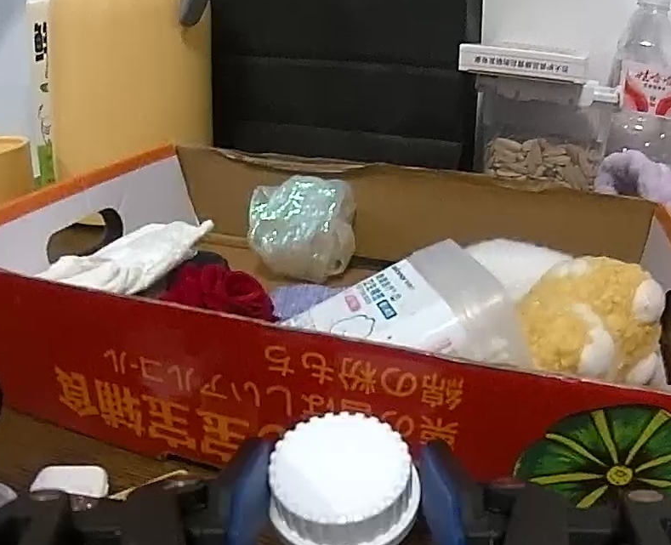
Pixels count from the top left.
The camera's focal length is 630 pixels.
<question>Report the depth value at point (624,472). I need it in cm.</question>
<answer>16.4cm</answer>
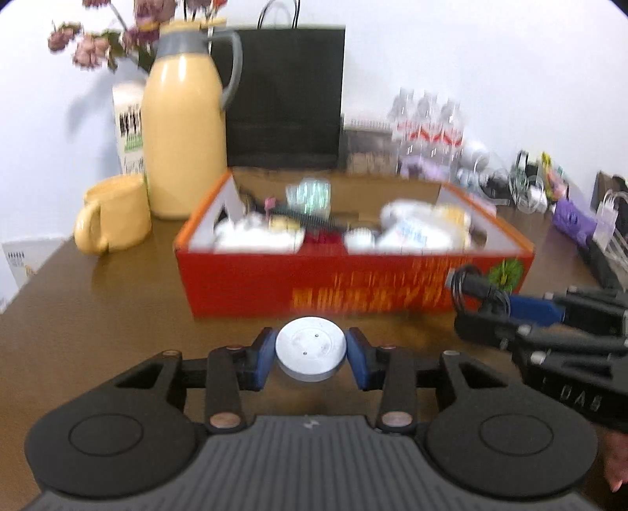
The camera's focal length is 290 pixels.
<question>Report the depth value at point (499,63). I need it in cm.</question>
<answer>53.2cm</answer>
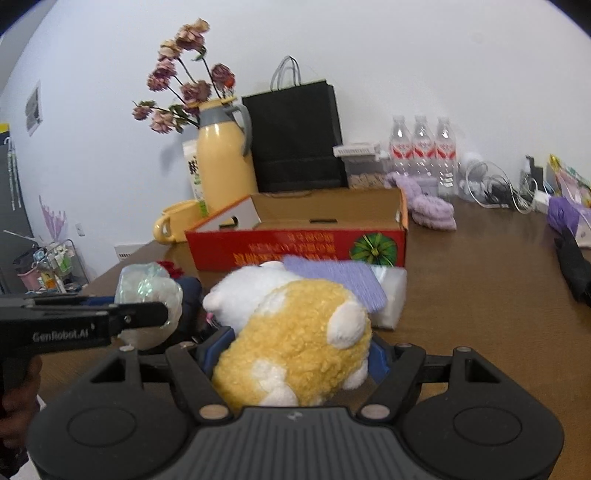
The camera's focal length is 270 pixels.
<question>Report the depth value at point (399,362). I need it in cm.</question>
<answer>8.4cm</answer>
